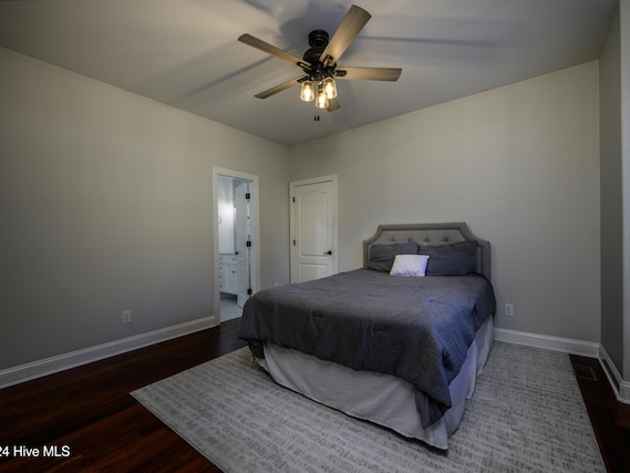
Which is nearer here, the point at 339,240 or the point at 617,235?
the point at 617,235

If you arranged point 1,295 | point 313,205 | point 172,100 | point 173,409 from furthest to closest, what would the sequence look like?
point 313,205 > point 172,100 > point 1,295 > point 173,409

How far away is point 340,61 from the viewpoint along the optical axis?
240cm

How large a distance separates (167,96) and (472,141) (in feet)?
11.1

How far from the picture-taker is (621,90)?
179 centimetres

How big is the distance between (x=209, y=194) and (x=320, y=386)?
2.74 metres

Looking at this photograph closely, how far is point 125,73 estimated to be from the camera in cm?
260

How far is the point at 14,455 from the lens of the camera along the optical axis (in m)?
1.54

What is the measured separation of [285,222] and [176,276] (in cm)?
193

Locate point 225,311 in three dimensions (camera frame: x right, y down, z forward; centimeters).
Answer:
(-141, 119, 438)

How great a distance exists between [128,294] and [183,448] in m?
1.91

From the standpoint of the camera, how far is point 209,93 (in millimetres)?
2958

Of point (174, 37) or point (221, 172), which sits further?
point (221, 172)

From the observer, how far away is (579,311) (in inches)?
98.3

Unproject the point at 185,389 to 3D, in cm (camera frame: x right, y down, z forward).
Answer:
(-98, 116, 212)

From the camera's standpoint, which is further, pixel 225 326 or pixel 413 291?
pixel 225 326

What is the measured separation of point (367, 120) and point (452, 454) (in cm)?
352

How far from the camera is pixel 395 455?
1.42m

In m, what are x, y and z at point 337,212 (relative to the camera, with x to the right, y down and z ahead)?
(0.34, -0.37, 4.17)

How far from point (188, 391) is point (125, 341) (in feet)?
4.14

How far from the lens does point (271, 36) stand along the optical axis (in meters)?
2.10

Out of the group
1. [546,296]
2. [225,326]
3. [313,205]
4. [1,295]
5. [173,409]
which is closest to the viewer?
[173,409]

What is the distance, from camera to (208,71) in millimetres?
2565
